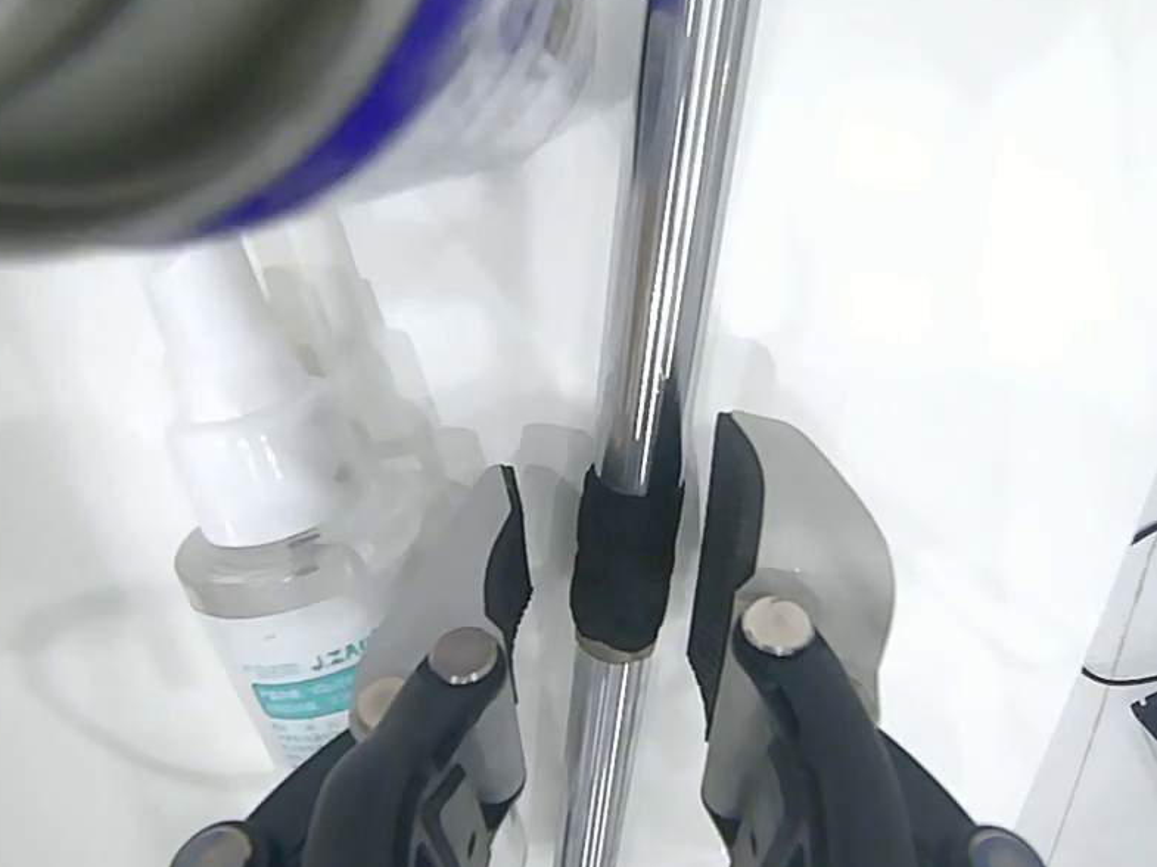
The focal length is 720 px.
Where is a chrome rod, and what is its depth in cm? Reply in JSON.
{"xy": [684, 102], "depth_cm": 9.9}
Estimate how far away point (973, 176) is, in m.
0.115
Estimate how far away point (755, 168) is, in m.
0.115
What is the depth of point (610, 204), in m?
0.117
